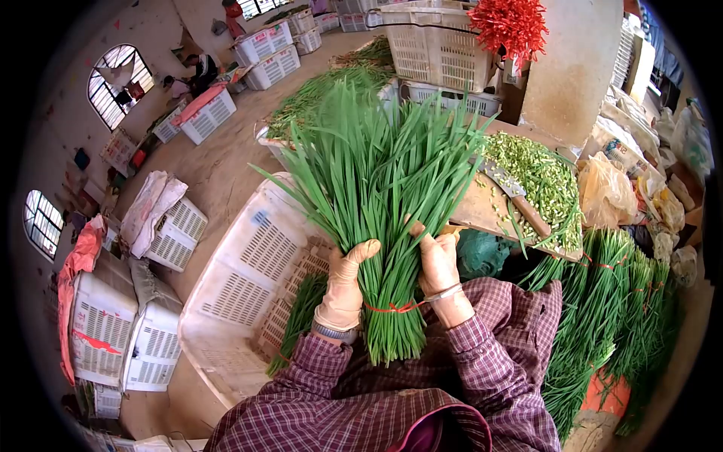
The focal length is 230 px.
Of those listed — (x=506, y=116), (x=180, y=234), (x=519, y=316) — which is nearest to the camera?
(x=519, y=316)

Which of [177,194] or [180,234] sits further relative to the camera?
[180,234]

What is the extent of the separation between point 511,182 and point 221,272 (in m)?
0.882

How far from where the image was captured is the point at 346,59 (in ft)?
3.746

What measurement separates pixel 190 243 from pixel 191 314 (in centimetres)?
74.0

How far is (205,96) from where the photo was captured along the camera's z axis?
1600 millimetres

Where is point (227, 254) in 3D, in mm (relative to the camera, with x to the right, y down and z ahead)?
(-448, 87, 642)

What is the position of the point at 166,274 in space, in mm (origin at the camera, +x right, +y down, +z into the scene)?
(-1266, 296, 1025)

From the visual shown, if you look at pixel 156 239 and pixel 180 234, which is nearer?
pixel 156 239

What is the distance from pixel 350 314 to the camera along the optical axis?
323mm

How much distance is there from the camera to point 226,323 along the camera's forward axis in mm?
687

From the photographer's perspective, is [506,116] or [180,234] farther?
[180,234]

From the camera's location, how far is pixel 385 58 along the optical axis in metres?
1.064

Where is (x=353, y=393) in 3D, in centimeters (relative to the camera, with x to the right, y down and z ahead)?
(-2.8, 32.0, 36.4)

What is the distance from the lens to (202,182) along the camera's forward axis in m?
1.432

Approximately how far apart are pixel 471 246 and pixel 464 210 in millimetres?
147

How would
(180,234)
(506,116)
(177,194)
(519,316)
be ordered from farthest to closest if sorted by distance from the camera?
1. (180,234)
2. (177,194)
3. (506,116)
4. (519,316)

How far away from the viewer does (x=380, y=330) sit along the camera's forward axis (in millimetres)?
343

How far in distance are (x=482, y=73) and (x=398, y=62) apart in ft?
1.172

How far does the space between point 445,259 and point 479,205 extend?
274 mm

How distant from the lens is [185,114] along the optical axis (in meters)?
1.618

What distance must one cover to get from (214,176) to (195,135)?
3.014 feet

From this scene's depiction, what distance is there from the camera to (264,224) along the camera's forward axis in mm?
767
